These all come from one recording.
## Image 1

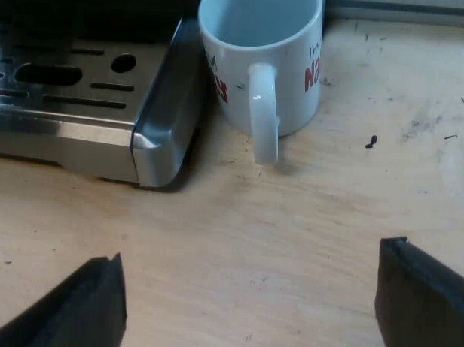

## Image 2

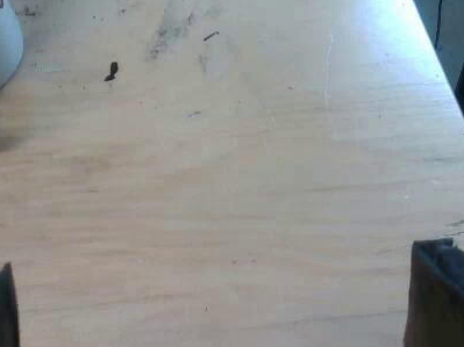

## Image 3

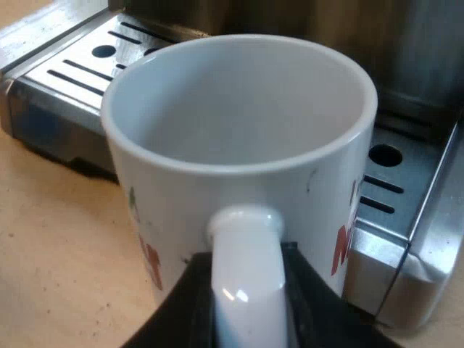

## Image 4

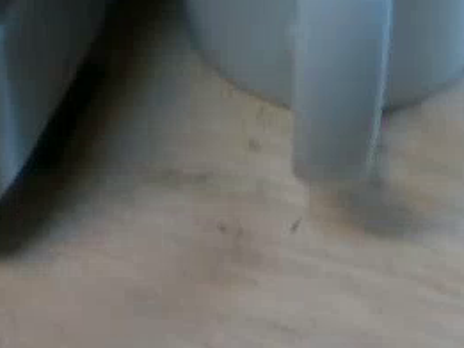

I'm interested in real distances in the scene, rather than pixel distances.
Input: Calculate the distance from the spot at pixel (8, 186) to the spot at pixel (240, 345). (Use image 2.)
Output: 132 mm
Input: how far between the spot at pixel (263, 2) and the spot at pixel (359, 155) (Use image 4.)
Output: 51 mm
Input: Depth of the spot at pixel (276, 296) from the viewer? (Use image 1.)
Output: 297 mm
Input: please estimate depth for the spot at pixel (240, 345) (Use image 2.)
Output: 284 mm
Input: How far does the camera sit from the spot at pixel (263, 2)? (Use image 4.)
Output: 240 mm
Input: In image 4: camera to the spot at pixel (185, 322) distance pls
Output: 226 mm
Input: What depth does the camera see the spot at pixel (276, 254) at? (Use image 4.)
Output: 235 mm
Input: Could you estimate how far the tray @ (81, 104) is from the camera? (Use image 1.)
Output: 335 mm
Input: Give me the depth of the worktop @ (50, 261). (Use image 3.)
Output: 286 mm
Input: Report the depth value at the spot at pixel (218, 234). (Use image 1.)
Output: 325 mm
